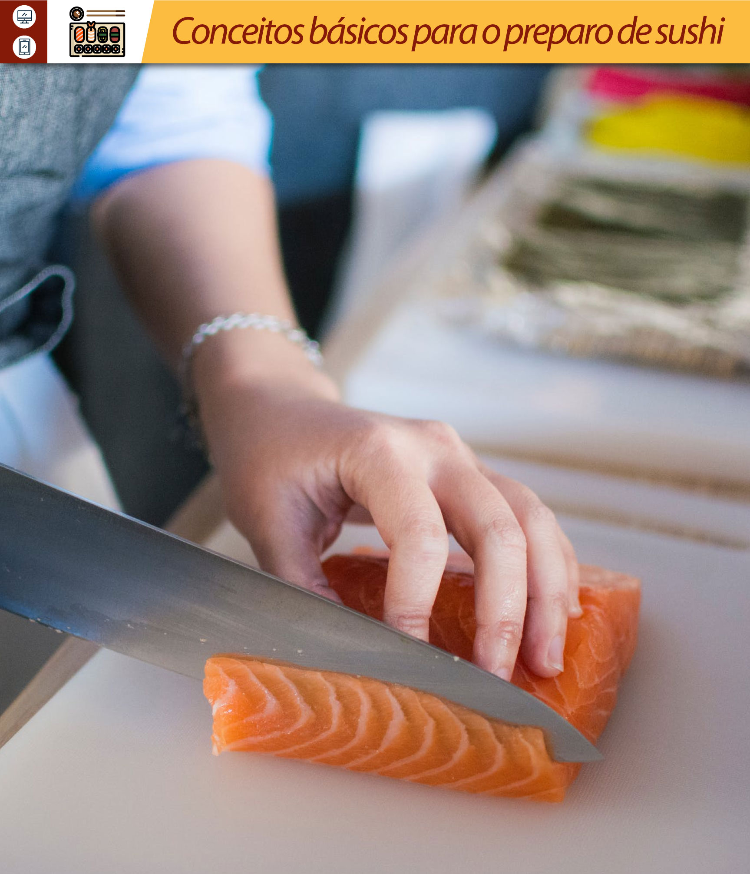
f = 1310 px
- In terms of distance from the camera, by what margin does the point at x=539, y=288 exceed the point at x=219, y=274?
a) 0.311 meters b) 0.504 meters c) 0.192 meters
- c)
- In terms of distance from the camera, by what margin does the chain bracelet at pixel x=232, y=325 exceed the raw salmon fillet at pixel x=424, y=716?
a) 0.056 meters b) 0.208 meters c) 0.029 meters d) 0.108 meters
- d)
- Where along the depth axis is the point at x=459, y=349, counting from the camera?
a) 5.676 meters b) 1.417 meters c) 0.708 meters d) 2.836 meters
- c)
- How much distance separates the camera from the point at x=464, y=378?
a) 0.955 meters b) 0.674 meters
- b)
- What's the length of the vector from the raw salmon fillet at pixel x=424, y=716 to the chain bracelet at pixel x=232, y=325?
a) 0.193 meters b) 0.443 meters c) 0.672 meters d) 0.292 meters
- a)
